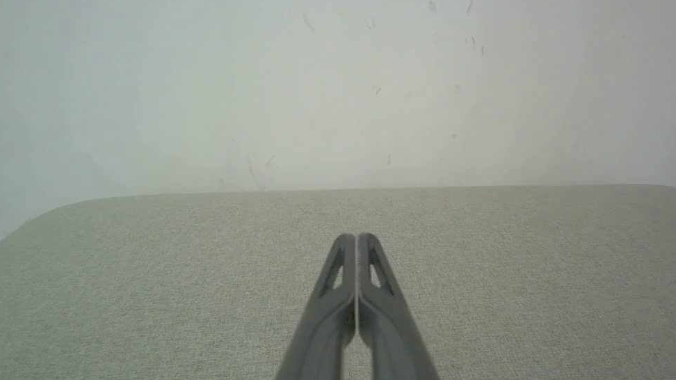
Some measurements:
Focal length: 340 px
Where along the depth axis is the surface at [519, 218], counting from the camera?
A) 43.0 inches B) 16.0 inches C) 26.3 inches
B
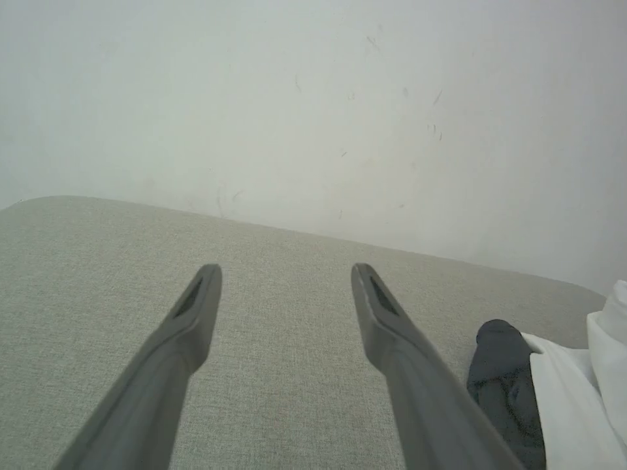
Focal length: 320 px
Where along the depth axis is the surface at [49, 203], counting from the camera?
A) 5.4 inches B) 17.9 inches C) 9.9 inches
B
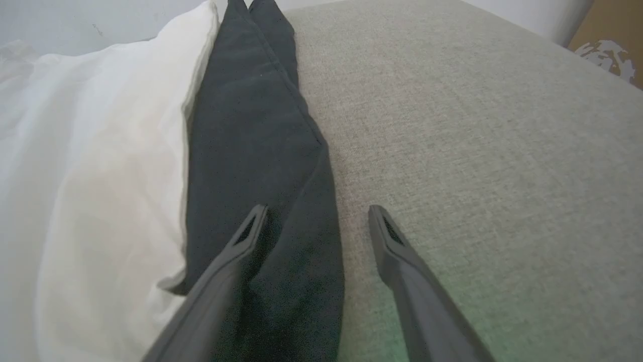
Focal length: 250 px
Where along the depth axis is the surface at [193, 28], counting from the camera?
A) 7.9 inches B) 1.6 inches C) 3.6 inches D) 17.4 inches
A
